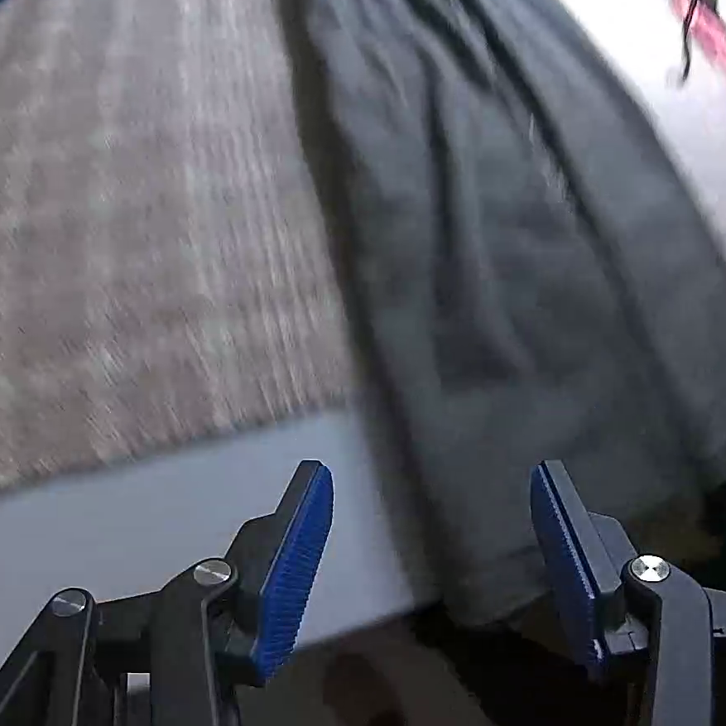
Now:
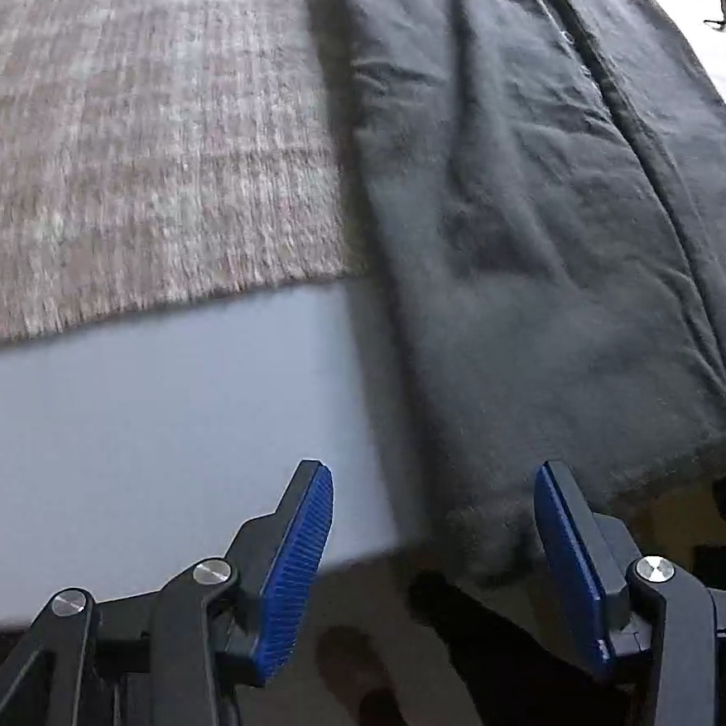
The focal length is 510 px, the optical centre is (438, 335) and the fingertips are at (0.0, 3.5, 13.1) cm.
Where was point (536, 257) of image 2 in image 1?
[512, 366]
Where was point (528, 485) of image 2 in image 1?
[515, 551]
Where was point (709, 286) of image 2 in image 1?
[663, 364]
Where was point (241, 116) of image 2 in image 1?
[254, 251]
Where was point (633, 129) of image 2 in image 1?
[595, 217]
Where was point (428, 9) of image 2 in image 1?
[407, 121]
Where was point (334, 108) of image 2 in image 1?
[334, 236]
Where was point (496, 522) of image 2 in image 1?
[485, 583]
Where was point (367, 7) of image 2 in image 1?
[354, 125]
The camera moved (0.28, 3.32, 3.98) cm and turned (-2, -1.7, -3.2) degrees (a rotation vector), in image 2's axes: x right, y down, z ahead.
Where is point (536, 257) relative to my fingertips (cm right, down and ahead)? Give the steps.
Match in image 1: (512, 366)
Lens distortion: small
Corrected for the turn = (512, 366) rotated by (2, 1.7, 3.2) degrees = (526, 353)
Disparity in y = 353 - 257 = 96 px
Pixels from centre = 353 - 335 = 18 px
Depth = (focal length * move down - pixels from centre * move ahead) / disparity = (510 * 3.32 - 18 * 3.98) / 96 = (1693.2 - 71.64) / 96 = 1621.56 / 96 = 16.9 cm
Right of the camera = (x - centre x) * depth / focal length = (536 - 438) * 16.9 / 510 = 3.2 cm
Down from the camera = (y - centre y) * depth / focal length = (257 - 335) * 16.9 / 510 = -2.6 cm
Offset = (right, down, depth) - fingertips = (3.2, -2.6, 16.9) - (0.0, 3.5, 13.1) = (3.2, -6.1, 3.8) cm
Would closing now pinch that exact spot? no
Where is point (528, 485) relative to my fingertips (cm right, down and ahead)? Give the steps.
Match in image 1: (515, 551)
Lens distortion: too large to triangulate
Depth by eye ~ 14.3 cm
Right of the camera ~ 2.6 cm
Down from the camera ~ 4.4 cm
Offset = (right, down, depth) - fingertips = (2.6, 4.4, 14.3) - (0.0, 3.5, 13.1) = (2.6, 0.9, 1.2) cm
Would closing now pinch that exact spot? maybe
